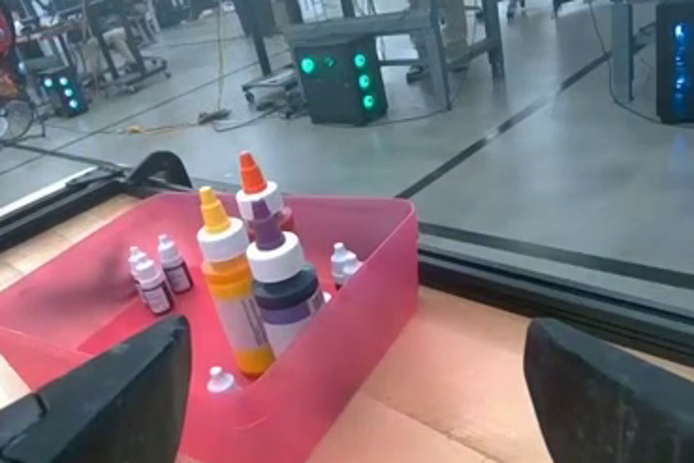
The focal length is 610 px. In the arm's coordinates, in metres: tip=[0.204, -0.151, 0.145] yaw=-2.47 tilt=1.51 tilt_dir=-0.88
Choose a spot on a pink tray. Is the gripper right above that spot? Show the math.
Pink tray: pixel (309, 407)
Going straight down, the gripper lands: below the image
Offset right in the image ≈ -0.046 m
Offset up in the image ≈ 0.156 m
Image right, in the arm's axes = (cos(yaw), sin(yaw)) = (cos(-2.47), sin(-2.47)) = (-0.783, -0.622)
Image up, in the arm's axes = (-sin(yaw), cos(yaw)) = (0.622, -0.783)
Move = offset right * image right + offset up * image up = -0.046 * (-0.783, -0.622) + 0.156 * (0.622, -0.783) = (0.133, -0.094) m
New position = tip + move = (0.204, -0.151) + (0.133, -0.094) = (0.337, -0.245) m
Distance to move = sqrt(0.133^2 + (-0.094)^2) = 0.163 m
Lined up (within 0.02 m)? 0.163 >= 0.02, so no
